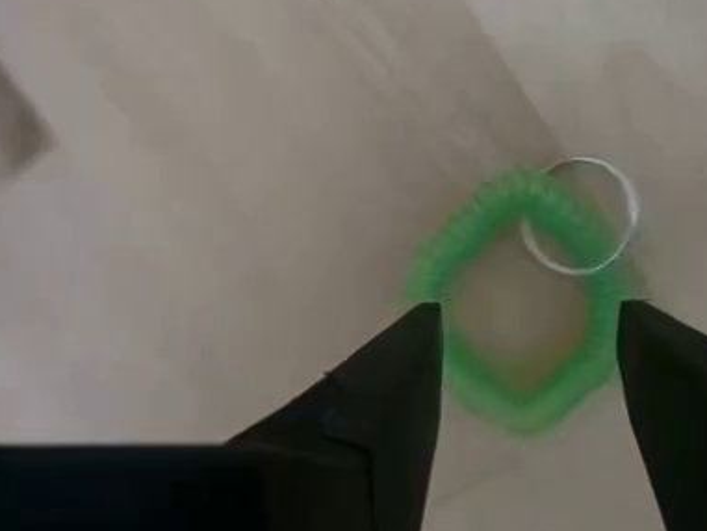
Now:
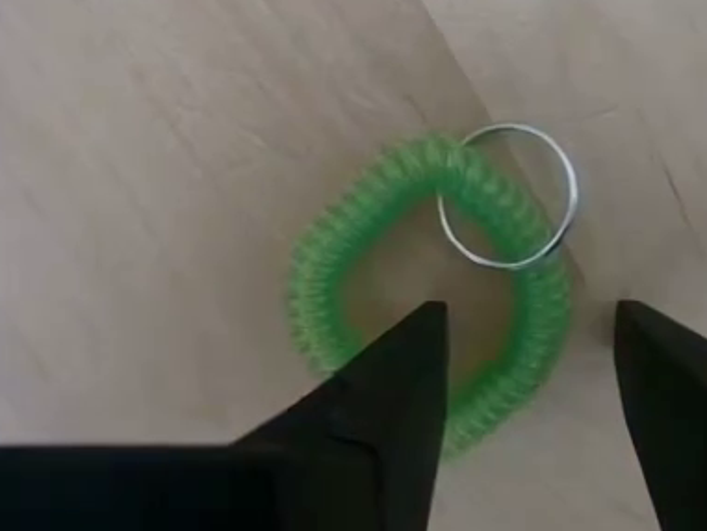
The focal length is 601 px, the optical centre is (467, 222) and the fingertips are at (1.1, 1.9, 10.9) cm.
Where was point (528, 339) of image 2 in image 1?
[599, 334]
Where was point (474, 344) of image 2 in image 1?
[556, 337]
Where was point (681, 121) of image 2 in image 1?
out of view
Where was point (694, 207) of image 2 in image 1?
out of view
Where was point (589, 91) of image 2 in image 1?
[643, 128]
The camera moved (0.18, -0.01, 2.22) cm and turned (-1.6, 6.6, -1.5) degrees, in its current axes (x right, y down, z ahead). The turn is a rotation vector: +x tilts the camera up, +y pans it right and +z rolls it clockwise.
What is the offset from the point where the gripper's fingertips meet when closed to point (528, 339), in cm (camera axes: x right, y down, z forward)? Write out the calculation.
Match in image 1: (599, 334)
Lens distortion: small
Corrected for the turn = (599, 334) rotated by (1.6, -6.6, 1.5) degrees = (525, 317)
Parallax in y = 317 - 339 = -22 px
Pixels from centre = 317 - 222 = 95 px
Depth = (focal length * move down - pixels from centre * move ahead) / parallax = (601 * (-0.01) - 95 * 2.22) / (-22) = (-6.01 - 210.9) / (-22) = -216.91 / (-22) = 9.9 cm
Right of the camera = (x - centre x) * depth / focal length = (528 - 467) * 9.9 / 601 = 1.0 cm
Down from the camera = (y - centre y) * depth / focal length = (339 - 222) * 9.9 / 601 = 1.9 cm
Offset = (right, down, depth) - fingertips = (1.0, 1.9, 9.9) - (1.1, 1.9, 10.9) = (-0.1, 0.0, -1.0) cm
Between the fingers? yes
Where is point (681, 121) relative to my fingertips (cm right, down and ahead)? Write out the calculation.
Match in image 1: out of view, so can't triangulate
Depth by eye ~ 9.6 cm
Right of the camera = (x - centre x) * depth / focal length = (681 - 467) * 9.6 / 601 = 3.4 cm
Down from the camera = (y - centre y) * depth / focal length = (121 - 222) * 9.6 / 601 = -1.6 cm
Offset = (right, down, depth) - fingertips = (3.4, -1.6, 9.6) - (1.1, 1.9, 10.9) = (2.3, -3.5, -1.3) cm
Between the fingers? no
